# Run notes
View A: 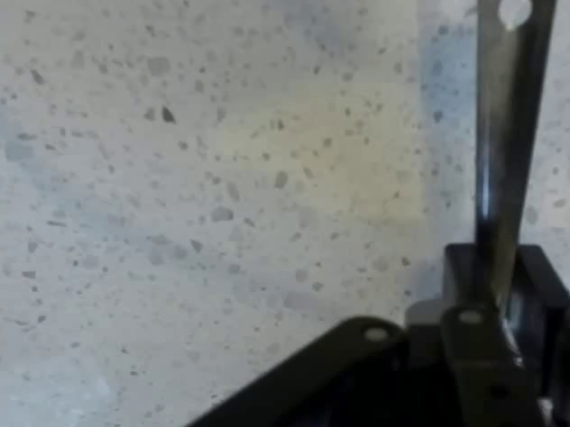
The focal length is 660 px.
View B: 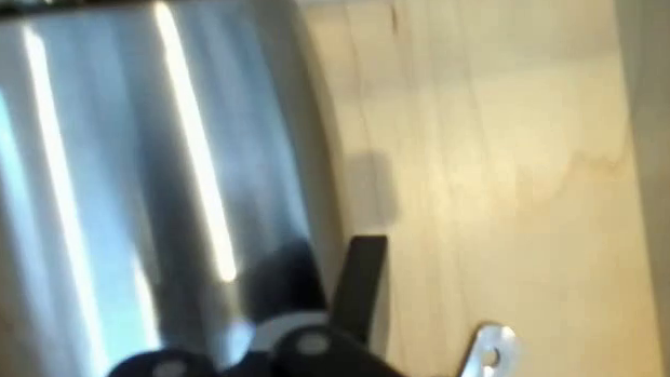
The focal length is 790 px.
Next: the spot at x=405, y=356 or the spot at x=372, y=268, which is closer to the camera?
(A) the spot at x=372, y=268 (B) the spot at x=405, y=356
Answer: (A) the spot at x=372, y=268
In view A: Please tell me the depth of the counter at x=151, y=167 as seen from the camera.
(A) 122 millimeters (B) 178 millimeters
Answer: (B) 178 millimeters
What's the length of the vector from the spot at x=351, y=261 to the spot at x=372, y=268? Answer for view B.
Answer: 4 millimeters.
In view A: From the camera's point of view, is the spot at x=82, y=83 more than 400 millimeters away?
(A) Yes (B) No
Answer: (B) No
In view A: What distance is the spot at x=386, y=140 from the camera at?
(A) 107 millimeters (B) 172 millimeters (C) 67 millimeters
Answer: (B) 172 millimeters
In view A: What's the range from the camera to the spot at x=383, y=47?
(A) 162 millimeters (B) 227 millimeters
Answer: (A) 162 millimeters
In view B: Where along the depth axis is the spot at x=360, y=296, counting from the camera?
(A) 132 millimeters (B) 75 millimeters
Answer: (A) 132 millimeters
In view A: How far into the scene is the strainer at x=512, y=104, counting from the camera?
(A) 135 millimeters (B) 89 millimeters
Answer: (A) 135 millimeters
